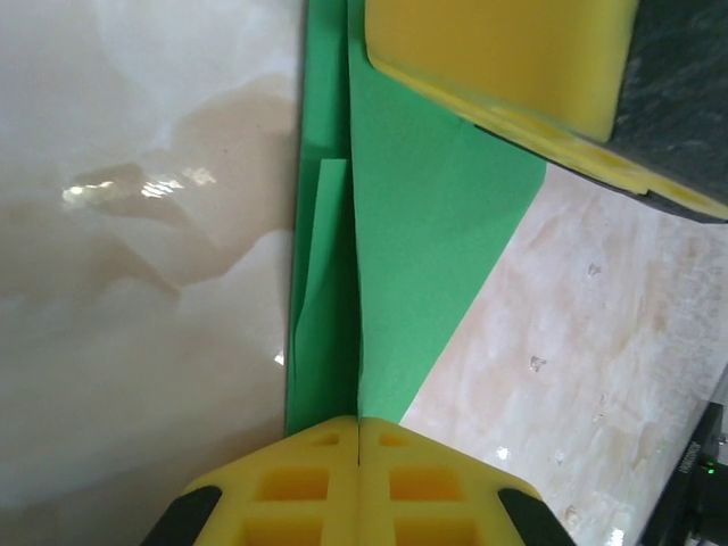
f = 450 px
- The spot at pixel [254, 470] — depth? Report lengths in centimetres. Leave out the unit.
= 6.9
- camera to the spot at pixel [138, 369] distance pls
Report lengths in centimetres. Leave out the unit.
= 6.8
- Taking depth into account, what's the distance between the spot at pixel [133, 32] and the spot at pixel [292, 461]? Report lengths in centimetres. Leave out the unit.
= 6.7
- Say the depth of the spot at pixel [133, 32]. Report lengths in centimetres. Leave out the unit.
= 6.1
